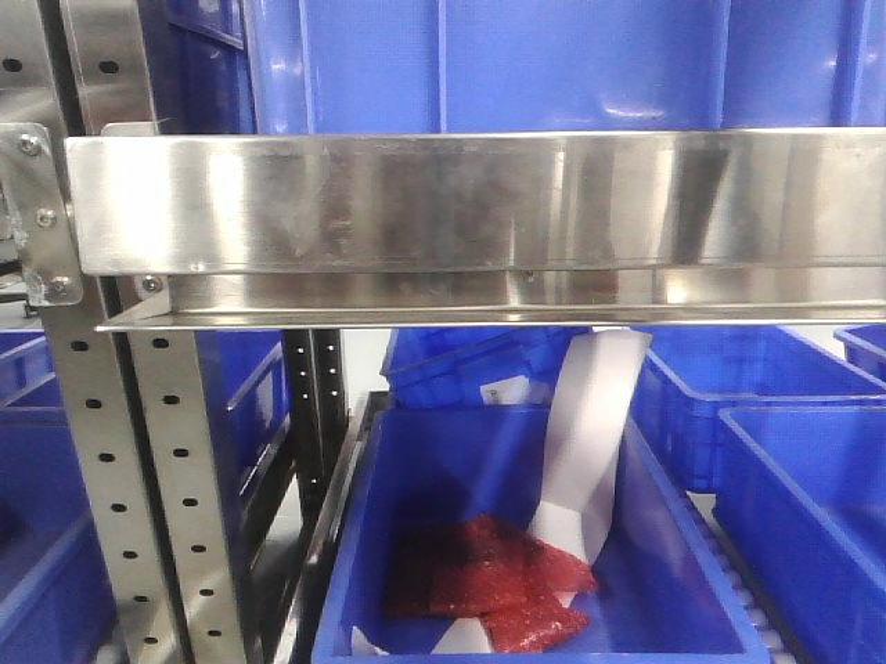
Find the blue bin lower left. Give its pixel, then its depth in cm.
(47, 541), 98.3 cm
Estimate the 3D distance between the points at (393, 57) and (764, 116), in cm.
19.1
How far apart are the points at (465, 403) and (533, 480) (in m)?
0.148
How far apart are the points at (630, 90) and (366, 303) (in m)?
0.181
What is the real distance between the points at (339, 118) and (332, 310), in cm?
10.7
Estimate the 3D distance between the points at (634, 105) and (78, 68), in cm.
35.4
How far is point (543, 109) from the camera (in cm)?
34.6
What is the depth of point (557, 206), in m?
0.343
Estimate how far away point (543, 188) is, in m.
0.343
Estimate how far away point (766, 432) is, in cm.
98.8
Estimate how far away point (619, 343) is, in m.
0.941
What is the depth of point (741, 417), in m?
0.984
